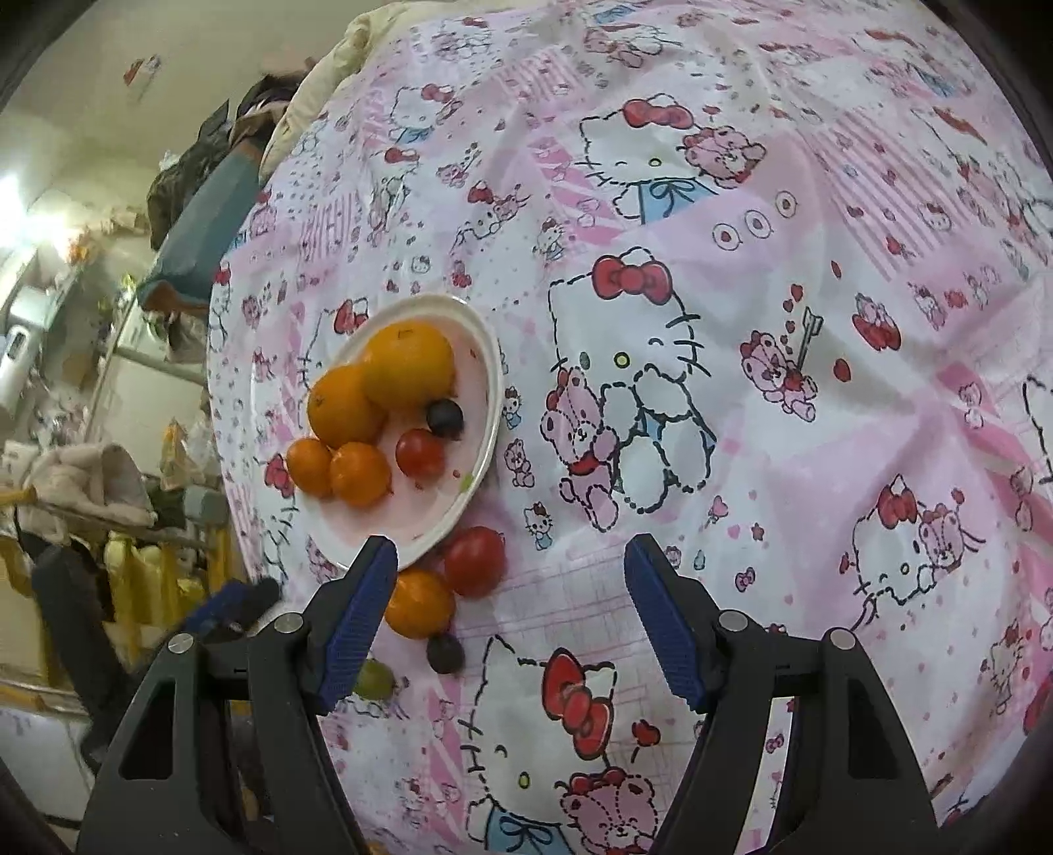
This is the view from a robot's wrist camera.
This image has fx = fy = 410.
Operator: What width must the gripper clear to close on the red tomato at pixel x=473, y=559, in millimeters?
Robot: Probably around 32 mm.
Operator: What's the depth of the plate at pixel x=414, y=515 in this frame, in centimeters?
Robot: 25.3 cm from the camera.
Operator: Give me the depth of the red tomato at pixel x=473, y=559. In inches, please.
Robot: It's roughly 7.8 in from the lens.
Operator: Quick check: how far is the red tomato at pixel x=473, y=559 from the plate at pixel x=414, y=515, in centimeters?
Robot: Estimated: 7.0 cm.
